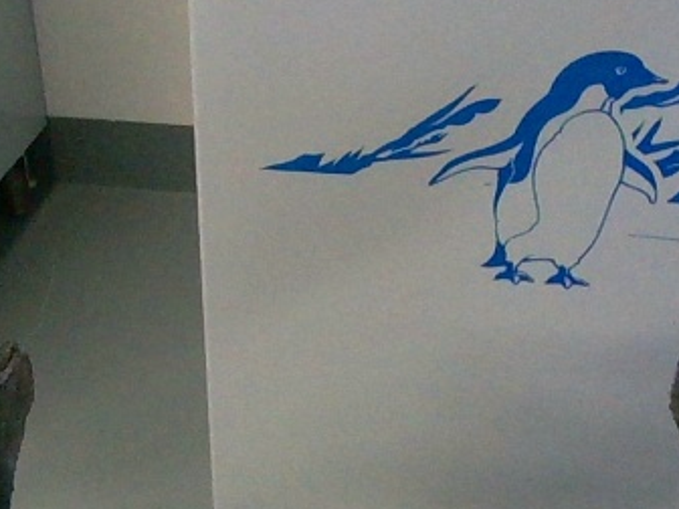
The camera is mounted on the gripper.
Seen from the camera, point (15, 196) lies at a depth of 41 in.
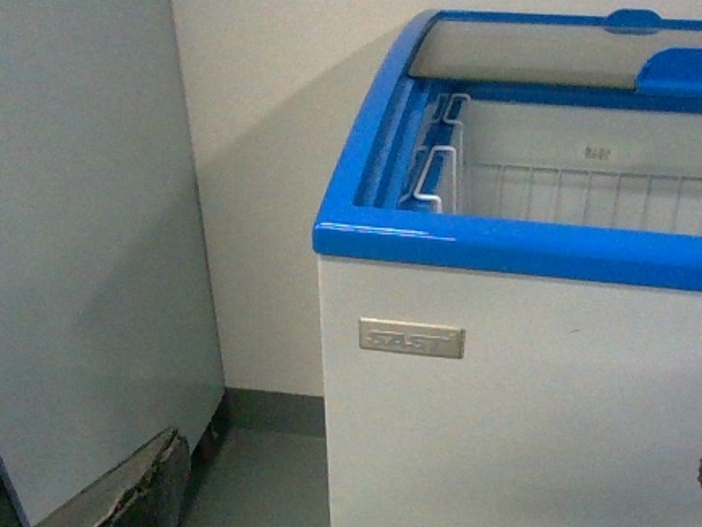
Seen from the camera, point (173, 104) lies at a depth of 38 in.
